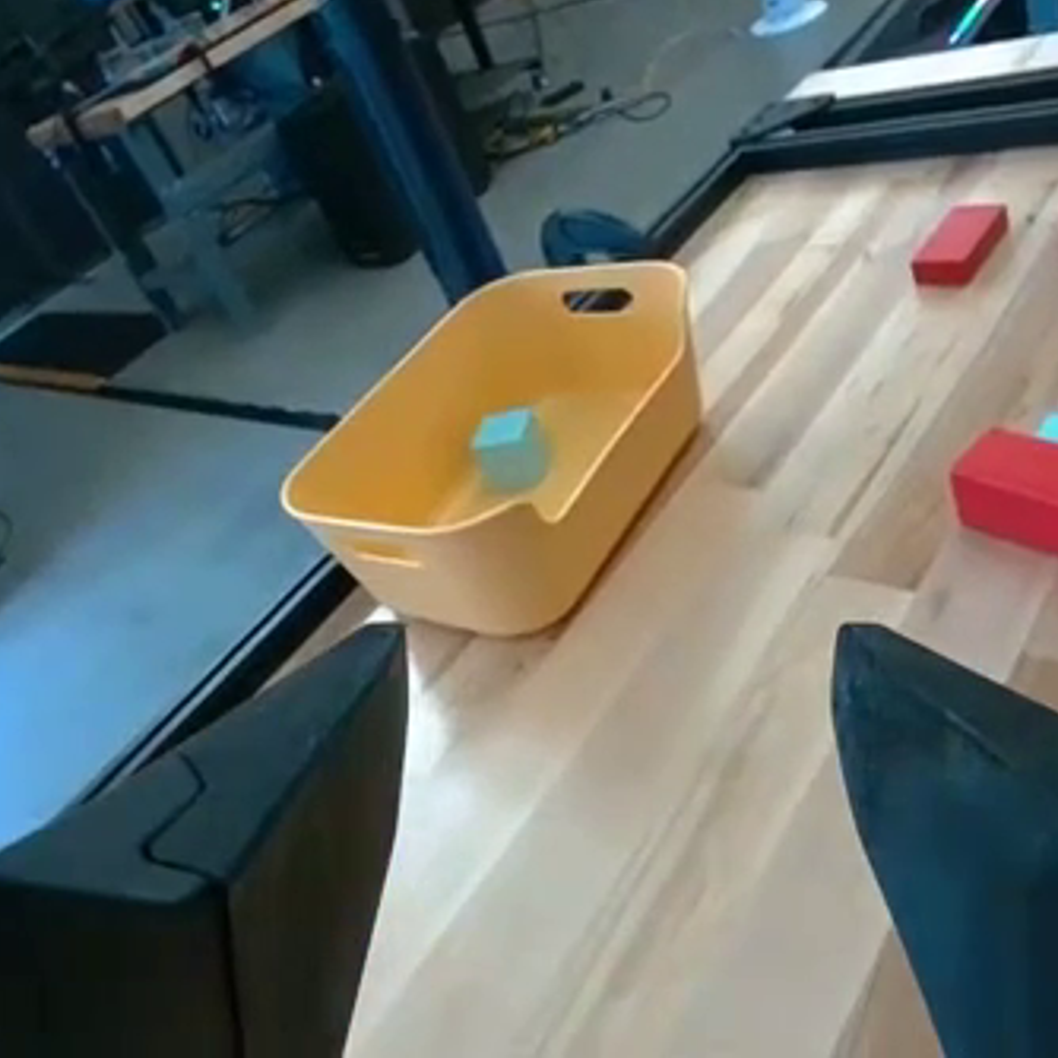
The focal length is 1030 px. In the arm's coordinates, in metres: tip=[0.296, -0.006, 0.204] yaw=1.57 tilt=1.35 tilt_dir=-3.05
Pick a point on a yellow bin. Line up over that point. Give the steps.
Yellow bin: pixel (549, 536)
Where the gripper would land: below the image
Gap right in the image ≈ -0.070 m
Gap up in the image ≈ 0.269 m
Image right, in the arm's axes = (cos(yaw), sin(yaw)) = (cos(1.57), sin(1.57)) = (0.001, 1.000)
Image up, in the arm's axes = (-sin(yaw), cos(yaw)) = (-1.000, 0.001)
Move = gap right × image right + gap up × image up = -0.070 × (0.001, 1.000) + 0.269 × (-1.000, 0.001) = (-0.269, -0.070) m
Goal = tip + move = (0.296, -0.006) + (-0.269, -0.070) = (0.027, -0.076) m
Distance to move = √((-0.269)² + (-0.070)²) = 0.278 m
Lined up before moving (within 0.02 m)? 0.278 ≥ 0.02, so no
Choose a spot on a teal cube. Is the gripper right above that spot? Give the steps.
Teal cube: pixel (508, 445)
Where the gripper would land: below the image
Gap right in the image ≈ -0.097 m
Gap up in the image ≈ 0.381 m
Image right, in the arm's axes = (cos(yaw), sin(yaw)) = (cos(1.57), sin(1.57)) = (0.001, 1.000)
Image up, in the arm's axes = (-sin(yaw), cos(yaw)) = (-1.000, 0.001)
Move = gap right × image right + gap up × image up = -0.097 × (0.001, 1.000) + 0.381 × (-1.000, 0.001) = (-0.381, -0.097) m
Goal = tip + move = (0.296, -0.006) + (-0.381, -0.097) = (-0.085, -0.103) m
Distance to move = √((-0.381)² + (-0.097)²) = 0.393 m
Lined up (within 0.02 m)? 0.393 ≥ 0.02, so no
